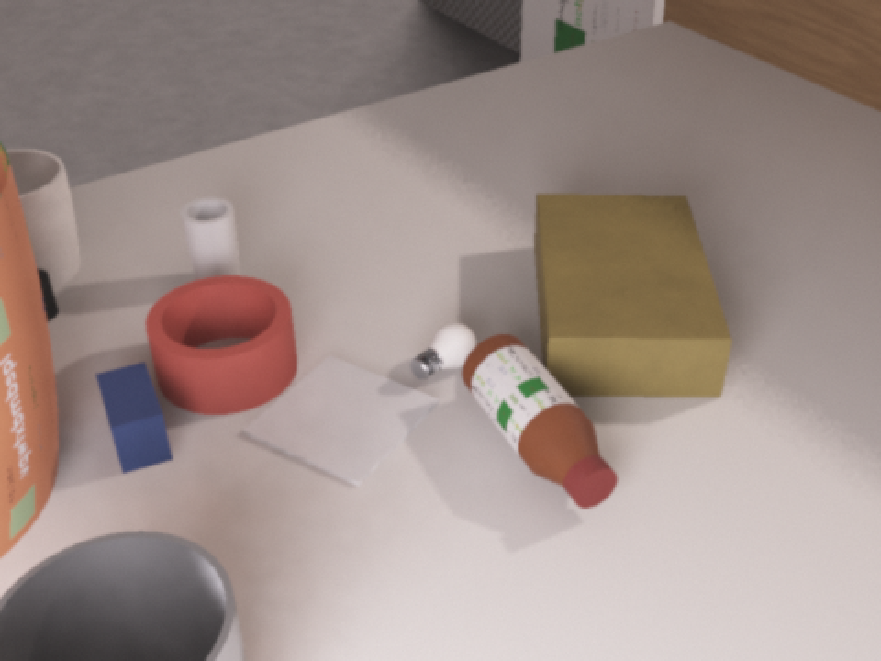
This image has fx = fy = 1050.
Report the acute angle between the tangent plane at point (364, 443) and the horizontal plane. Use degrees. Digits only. 0
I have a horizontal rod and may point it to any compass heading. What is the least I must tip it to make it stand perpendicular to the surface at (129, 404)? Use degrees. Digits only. 90
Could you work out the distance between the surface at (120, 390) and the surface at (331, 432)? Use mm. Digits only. 134
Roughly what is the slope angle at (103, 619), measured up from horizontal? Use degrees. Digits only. 87
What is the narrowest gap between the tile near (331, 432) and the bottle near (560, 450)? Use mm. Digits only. 21
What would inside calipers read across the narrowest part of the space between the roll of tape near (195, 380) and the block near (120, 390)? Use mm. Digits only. 9
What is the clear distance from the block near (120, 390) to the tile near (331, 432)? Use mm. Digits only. 46
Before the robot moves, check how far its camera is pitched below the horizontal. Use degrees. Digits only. 37
